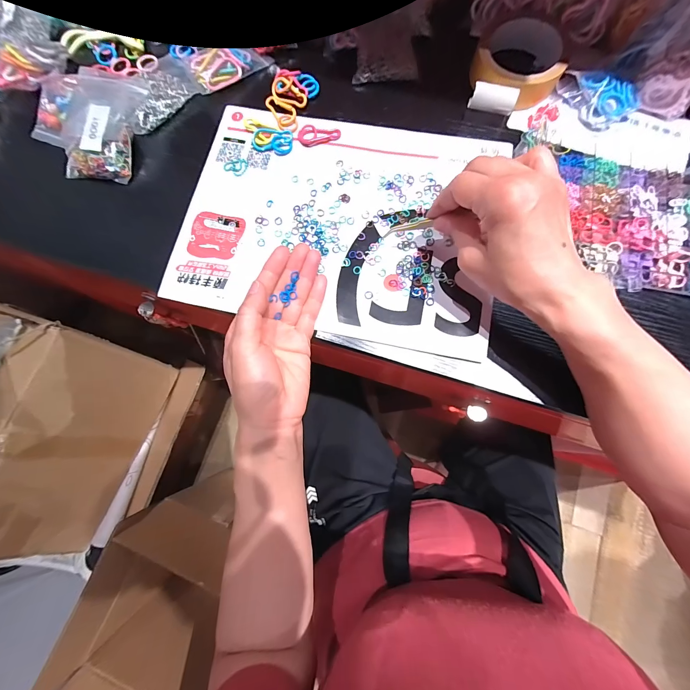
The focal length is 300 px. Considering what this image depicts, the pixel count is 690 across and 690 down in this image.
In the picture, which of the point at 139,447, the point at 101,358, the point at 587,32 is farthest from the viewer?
the point at 139,447

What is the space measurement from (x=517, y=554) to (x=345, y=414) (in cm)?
29.8

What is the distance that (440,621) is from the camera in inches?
8.84

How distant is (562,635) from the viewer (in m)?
0.210

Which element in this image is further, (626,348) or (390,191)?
(390,191)

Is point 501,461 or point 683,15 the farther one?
point 501,461

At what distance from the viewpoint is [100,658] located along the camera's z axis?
62.4cm

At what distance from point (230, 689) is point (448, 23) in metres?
0.682

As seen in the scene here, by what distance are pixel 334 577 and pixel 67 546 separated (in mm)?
634

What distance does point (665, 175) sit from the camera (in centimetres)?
30.4

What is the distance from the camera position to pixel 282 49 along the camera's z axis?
0.357 metres

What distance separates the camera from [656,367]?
0.208 metres

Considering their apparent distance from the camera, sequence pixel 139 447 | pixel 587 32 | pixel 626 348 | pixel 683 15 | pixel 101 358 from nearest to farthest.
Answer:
1. pixel 626 348
2. pixel 683 15
3. pixel 587 32
4. pixel 101 358
5. pixel 139 447

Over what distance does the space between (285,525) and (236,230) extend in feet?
0.950

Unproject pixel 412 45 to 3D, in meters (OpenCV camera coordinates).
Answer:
(0.078, -0.347, 0.345)

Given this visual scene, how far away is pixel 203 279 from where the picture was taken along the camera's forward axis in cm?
30.3

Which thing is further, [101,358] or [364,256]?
[101,358]

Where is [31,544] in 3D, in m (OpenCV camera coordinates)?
(-0.604, 0.385, 0.574)

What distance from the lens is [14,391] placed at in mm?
527

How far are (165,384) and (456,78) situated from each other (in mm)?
817

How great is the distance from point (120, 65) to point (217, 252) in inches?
11.05

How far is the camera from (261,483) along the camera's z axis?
9.69 inches

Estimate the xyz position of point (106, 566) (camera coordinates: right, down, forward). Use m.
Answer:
(-0.429, 0.399, 0.536)
